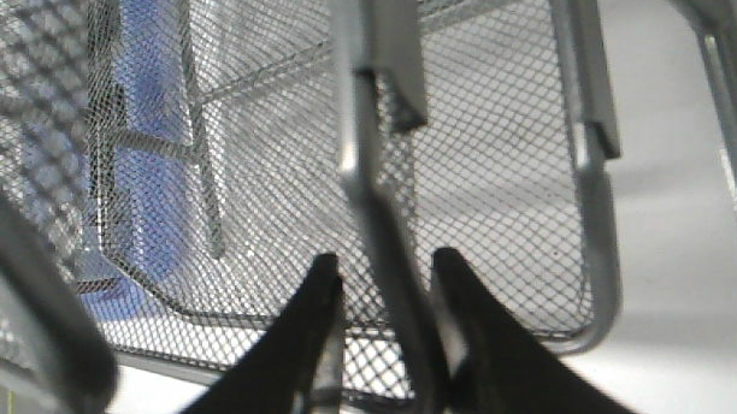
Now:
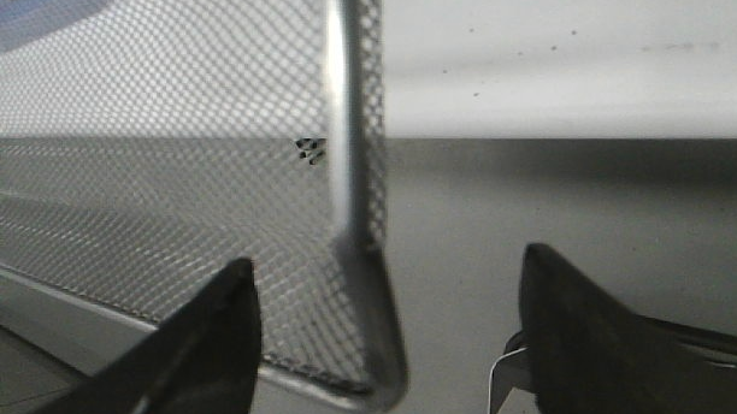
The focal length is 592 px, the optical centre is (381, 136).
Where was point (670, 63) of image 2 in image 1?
out of view
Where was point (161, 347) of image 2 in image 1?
on the gripper
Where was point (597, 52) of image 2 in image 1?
out of view
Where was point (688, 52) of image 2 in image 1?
out of view
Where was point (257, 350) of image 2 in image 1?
on the gripper
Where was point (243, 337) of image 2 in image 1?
on the gripper
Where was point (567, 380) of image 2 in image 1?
on the gripper
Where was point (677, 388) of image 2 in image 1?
on the gripper
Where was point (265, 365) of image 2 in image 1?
on the gripper
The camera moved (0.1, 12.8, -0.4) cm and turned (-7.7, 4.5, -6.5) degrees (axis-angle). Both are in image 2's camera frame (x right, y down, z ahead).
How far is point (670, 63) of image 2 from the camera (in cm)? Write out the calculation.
Match in image 1: out of view, so can't triangulate
Depth by eye ≈ 17.7 cm
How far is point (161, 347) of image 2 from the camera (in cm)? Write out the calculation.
Match in image 1: it moves with the camera, so can't triangulate
Depth by eye ≈ 8.1 cm
